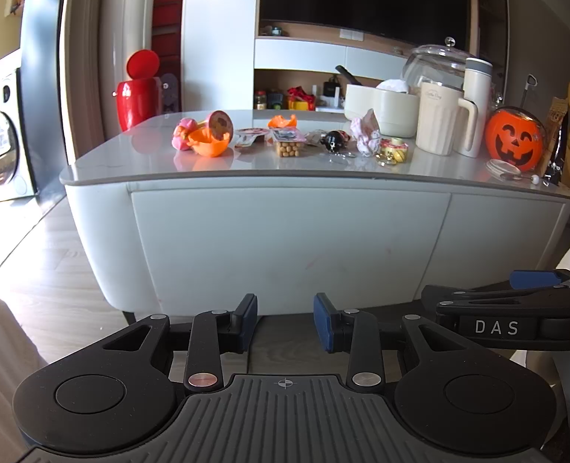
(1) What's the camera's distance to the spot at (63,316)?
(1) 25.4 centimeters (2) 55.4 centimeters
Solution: (2)
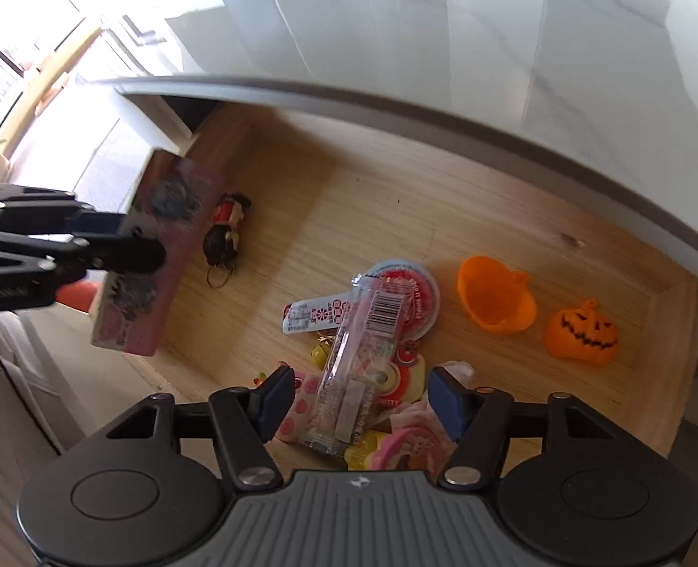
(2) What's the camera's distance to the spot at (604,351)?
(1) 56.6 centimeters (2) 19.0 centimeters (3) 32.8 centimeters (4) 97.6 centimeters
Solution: (2)
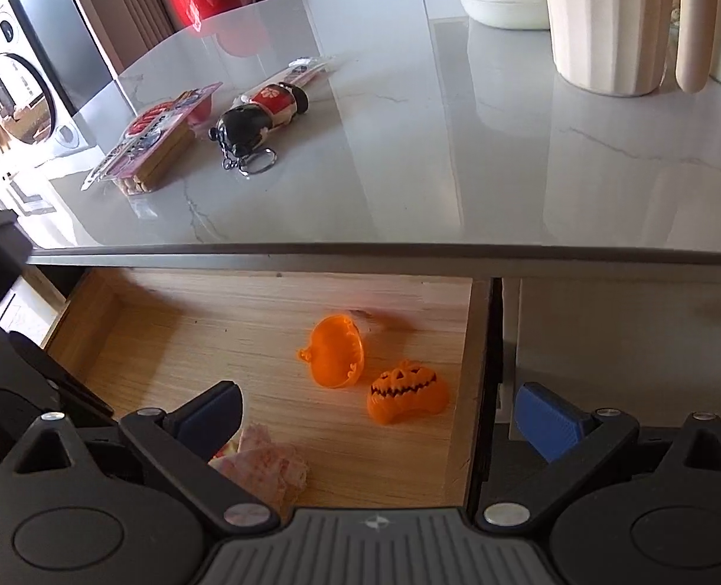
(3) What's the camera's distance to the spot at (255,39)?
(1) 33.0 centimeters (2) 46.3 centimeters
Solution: (2)
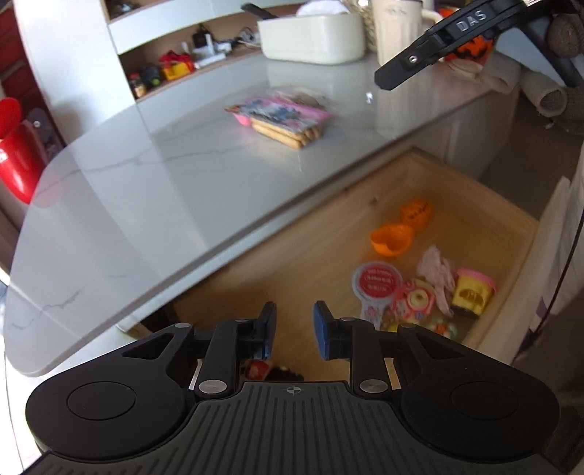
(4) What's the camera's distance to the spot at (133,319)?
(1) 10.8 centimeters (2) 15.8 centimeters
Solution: (2)
